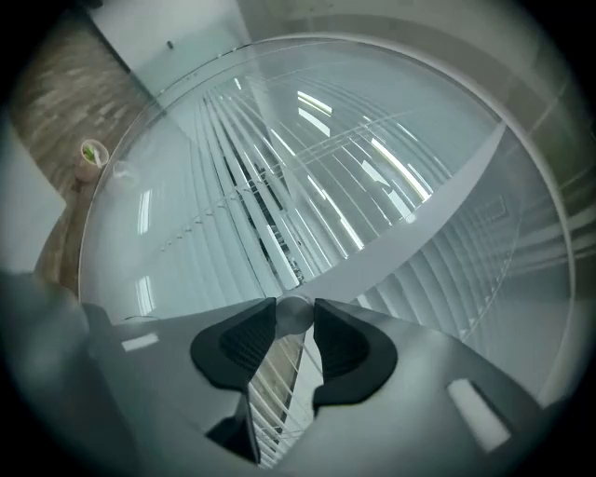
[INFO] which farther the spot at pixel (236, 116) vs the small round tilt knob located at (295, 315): spot at pixel (236, 116)
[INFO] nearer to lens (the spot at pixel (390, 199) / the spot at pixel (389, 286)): spot at pixel (389, 286)
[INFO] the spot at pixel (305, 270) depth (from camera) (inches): 6
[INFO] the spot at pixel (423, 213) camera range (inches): 5
